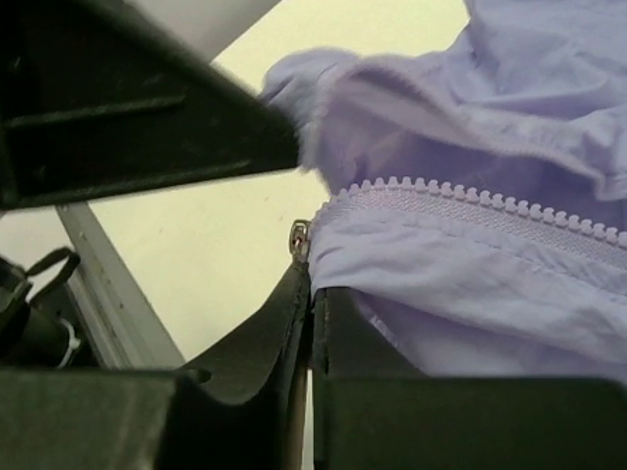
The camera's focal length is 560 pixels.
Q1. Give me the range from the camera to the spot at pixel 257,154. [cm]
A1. 15.6 cm.

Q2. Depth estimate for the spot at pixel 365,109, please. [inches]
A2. 6.0 in.

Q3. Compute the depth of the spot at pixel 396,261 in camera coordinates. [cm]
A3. 12.9 cm.

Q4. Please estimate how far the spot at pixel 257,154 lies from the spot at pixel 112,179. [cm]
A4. 4.2 cm.

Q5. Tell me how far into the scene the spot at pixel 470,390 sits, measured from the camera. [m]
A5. 0.033 m.

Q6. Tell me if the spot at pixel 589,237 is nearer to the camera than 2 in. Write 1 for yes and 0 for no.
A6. 0

